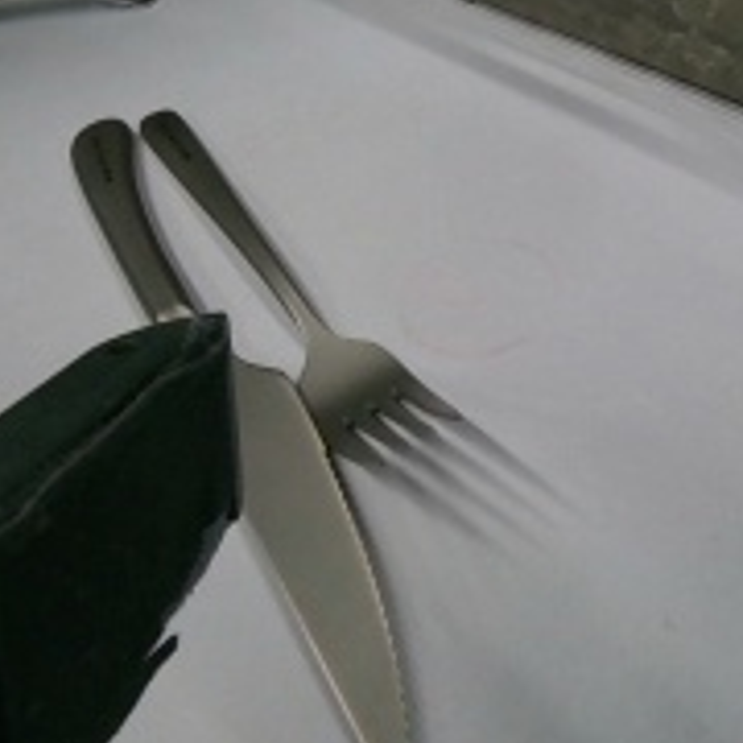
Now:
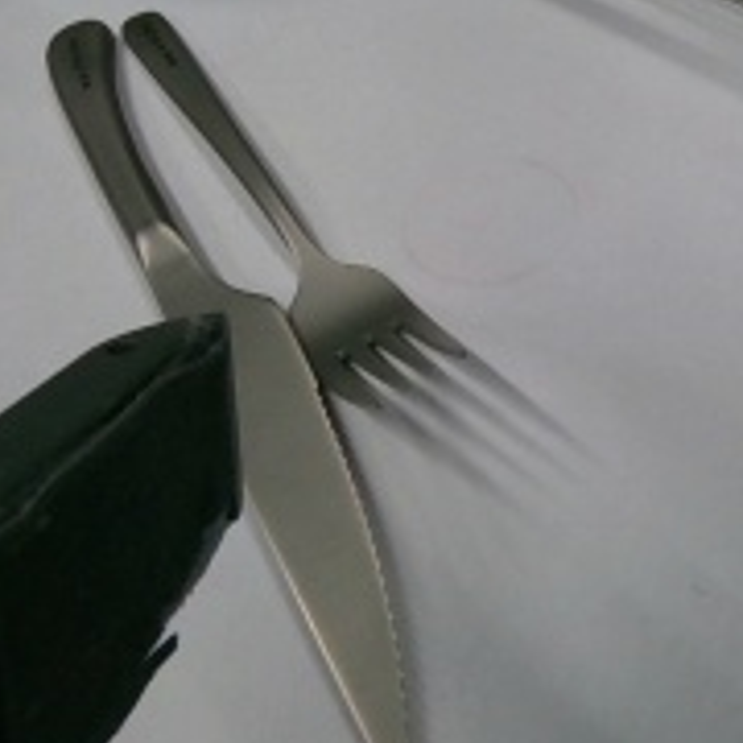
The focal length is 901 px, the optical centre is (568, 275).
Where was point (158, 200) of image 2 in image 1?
[177, 284]
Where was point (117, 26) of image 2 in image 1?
[135, 124]
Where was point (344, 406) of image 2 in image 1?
[350, 467]
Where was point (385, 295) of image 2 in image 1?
[385, 366]
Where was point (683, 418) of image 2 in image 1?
[656, 473]
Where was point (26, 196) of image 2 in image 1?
[52, 279]
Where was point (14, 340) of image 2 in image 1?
hidden
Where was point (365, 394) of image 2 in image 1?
[368, 456]
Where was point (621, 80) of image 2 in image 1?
[597, 167]
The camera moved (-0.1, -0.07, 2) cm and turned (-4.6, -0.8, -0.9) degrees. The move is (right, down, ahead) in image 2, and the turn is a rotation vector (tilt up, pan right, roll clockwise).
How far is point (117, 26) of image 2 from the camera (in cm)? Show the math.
Same point in image 1: (135, 124)
Lens distortion: small
Without the rotation = (135, 124) rotated by (4.6, 0.8, 0.9) degrees = (146, 43)
Shift in x = 146 − 117 = 29 px
Pixels from centre = 146 − 568 = -422 px
Depth = (focal length × move right − pixels from centre × move ahead) / shift = (901 × (-0.1) − (-422) × 2) / 29 = (-90.1 − (-844)) / 29 = 753.9 / 29 = 26.0 cm
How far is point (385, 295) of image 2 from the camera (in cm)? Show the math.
Same point in image 1: (385, 366)
Lens distortion: small
Without the rotation = (385, 366) rotated by (4.6, 0.8, 0.9) degrees = (398, 290)
Shift in x = 398 − 385 = 13 px
Pixels from centre = 398 − 568 = -170 px
Depth = (focal length × move right − pixels from centre × move ahead) / shift = (901 × (-0.1) − (-170) × 2) / 13 = (-90.1 − (-340)) / 13 = 249.9 / 13 = 19.2 cm
